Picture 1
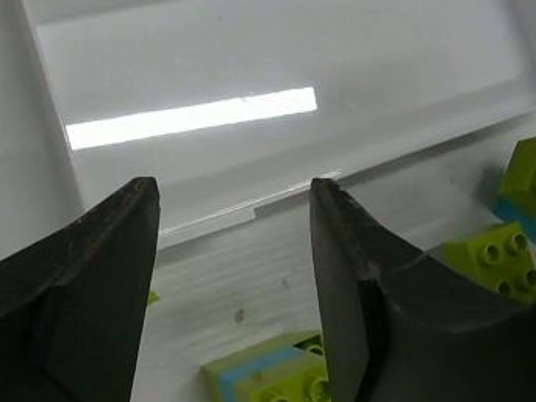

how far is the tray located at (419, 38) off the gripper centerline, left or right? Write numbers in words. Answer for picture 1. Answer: right by nine centimetres
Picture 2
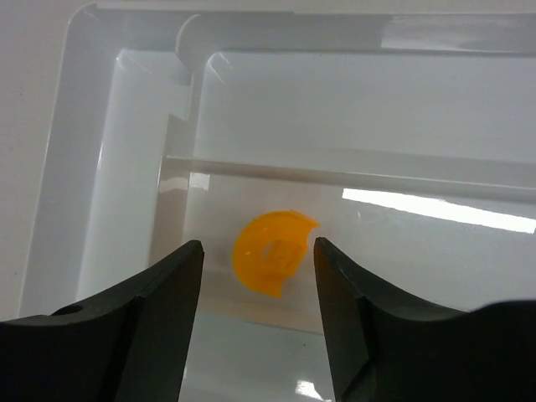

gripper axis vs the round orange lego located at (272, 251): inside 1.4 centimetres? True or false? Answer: false
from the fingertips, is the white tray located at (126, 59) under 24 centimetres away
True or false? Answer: true
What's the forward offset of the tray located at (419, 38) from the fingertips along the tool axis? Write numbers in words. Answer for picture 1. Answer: fifteen centimetres
